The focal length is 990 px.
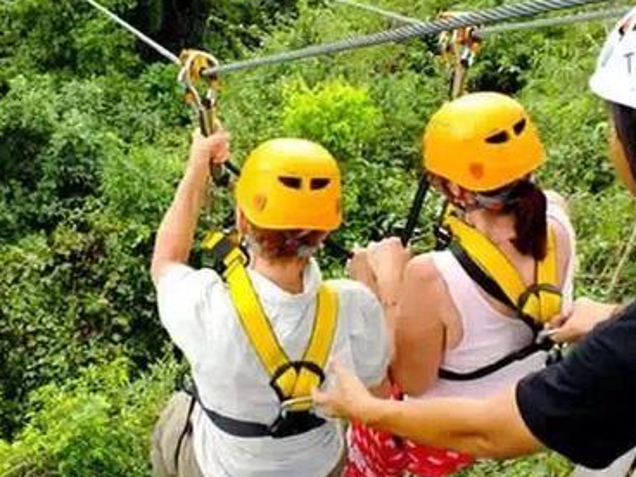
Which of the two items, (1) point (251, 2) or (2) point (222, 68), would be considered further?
(1) point (251, 2)

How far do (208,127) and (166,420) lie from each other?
2.84 ft

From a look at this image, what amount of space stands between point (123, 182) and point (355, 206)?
1.85 metres

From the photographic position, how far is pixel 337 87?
264 inches

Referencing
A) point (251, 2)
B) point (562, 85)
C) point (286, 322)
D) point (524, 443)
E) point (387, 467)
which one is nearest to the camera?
point (524, 443)

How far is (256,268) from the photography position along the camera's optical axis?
7.56ft

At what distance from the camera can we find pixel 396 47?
26.3 feet

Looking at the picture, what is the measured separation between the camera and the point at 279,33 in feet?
30.3

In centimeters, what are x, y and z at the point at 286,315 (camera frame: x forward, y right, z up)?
(225, -7, -17)

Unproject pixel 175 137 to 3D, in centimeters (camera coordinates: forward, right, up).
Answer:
(857, -125, 88)

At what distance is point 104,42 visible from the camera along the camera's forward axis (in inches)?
394

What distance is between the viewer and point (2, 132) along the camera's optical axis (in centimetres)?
819

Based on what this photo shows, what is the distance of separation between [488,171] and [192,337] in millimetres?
775

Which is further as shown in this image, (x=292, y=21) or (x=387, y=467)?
(x=292, y=21)

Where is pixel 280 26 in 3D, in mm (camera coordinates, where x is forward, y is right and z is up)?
(9913, -375, 2131)

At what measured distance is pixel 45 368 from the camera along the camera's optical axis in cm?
573

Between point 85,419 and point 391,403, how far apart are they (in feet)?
6.97

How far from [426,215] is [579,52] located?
2.11 m

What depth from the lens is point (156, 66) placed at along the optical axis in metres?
10.1

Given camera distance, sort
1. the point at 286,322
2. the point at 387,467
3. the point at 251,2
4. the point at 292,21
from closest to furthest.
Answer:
the point at 286,322 → the point at 387,467 → the point at 292,21 → the point at 251,2

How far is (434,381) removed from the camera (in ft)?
7.83

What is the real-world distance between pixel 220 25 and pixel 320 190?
9337 mm
